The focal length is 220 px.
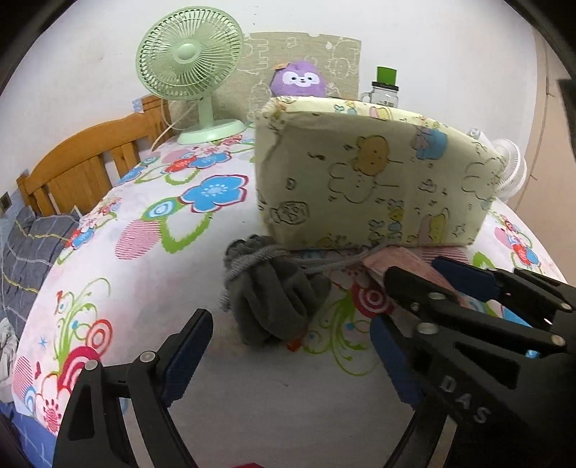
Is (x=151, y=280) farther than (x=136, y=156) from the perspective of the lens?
No

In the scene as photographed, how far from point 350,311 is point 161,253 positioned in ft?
0.527

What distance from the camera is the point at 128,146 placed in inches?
20.07

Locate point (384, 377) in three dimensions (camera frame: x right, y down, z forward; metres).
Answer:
(0.052, 0.070, 0.101)

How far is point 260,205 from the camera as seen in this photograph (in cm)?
14.1

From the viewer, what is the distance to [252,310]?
103 mm

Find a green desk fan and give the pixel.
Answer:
(190,65)

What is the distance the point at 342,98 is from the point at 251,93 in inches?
10.73

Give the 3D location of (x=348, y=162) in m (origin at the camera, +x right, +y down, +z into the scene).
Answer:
(0.033, -0.050, 0.115)

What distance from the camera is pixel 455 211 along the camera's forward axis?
13.9 cm

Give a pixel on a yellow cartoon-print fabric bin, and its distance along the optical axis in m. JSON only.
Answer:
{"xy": [374, 180], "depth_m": 0.123}

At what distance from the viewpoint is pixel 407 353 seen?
0.063 metres

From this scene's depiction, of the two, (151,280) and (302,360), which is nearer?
(302,360)

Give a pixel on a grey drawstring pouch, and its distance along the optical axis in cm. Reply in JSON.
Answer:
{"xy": [273, 292], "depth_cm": 10.7}

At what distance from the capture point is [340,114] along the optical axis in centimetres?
9.8

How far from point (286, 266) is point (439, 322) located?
8.0 cm

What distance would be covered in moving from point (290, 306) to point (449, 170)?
0.448 feet

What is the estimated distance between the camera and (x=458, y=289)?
117mm

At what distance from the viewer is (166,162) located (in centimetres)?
35.0

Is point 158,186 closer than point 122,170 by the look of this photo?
Yes
